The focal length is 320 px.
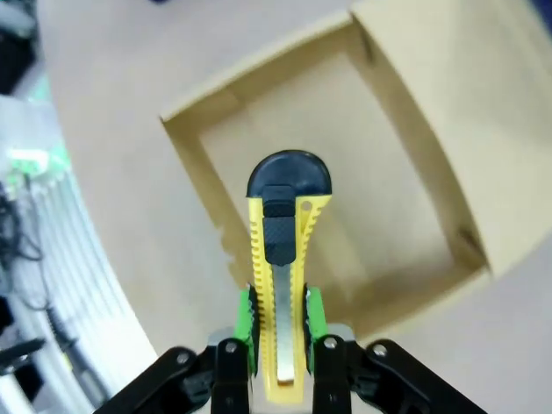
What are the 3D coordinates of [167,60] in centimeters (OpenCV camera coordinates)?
(-12.9, -17.5, 33.7)

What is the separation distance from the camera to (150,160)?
34.1 cm

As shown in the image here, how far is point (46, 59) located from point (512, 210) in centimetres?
62.3

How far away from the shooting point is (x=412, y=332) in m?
0.30

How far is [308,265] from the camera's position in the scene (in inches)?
12.24

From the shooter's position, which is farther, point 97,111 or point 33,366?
point 33,366

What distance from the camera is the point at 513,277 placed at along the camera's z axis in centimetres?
27.6

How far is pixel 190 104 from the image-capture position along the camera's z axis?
0.24 m

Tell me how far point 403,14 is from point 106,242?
0.40 meters

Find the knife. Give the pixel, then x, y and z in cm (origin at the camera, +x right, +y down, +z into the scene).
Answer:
(281, 260), at (0.2, 2.1, 12.7)

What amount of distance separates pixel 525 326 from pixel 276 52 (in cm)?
39.1

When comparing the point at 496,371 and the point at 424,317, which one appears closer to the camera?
the point at 424,317

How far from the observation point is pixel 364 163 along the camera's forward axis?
0.30m

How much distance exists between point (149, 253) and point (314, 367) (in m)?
0.30

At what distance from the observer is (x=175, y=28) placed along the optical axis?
335 mm

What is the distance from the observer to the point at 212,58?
328 mm

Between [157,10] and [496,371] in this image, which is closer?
[496,371]

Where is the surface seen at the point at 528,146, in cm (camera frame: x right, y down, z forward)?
(21.1, -5.3, 20.3)
